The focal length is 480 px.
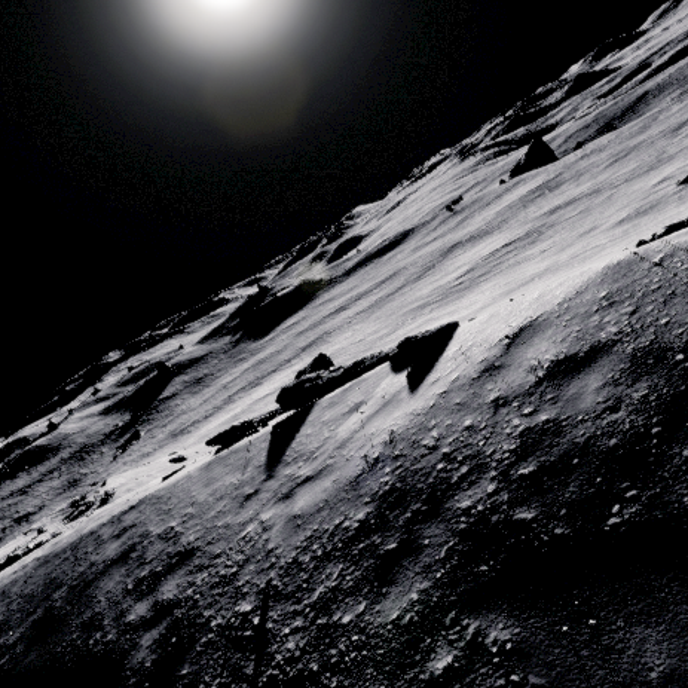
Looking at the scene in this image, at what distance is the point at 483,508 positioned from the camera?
3731 mm

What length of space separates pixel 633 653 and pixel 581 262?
1226 inches

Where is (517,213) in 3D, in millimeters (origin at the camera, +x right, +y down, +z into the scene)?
(25903, -19398, 71955)

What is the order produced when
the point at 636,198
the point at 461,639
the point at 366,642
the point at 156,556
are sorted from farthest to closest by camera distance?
the point at 636,198 → the point at 156,556 → the point at 366,642 → the point at 461,639

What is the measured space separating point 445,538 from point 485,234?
73.5m

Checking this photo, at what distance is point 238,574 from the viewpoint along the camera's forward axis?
5.53 m

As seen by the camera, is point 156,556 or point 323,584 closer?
point 323,584

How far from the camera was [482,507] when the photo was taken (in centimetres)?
375

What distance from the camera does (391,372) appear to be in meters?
8.41

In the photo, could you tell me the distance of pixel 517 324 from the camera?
5.66 meters

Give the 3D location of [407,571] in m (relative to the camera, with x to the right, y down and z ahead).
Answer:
(0.51, 1.82, 3.75)

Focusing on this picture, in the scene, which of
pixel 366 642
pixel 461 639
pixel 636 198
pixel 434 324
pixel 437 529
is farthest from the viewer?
pixel 636 198

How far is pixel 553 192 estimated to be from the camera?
70.5m

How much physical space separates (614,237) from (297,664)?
1448 inches

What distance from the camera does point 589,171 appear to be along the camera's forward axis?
69.1 meters

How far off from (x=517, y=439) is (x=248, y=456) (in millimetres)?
6102

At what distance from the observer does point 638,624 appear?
2462mm

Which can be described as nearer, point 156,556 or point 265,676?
point 265,676

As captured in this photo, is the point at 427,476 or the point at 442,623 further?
the point at 427,476

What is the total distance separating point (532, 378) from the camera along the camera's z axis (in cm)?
459

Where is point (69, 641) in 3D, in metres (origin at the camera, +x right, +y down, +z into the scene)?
(-4.27, 4.63, 7.19)

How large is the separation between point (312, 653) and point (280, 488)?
139 inches

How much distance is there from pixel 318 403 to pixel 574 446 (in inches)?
238
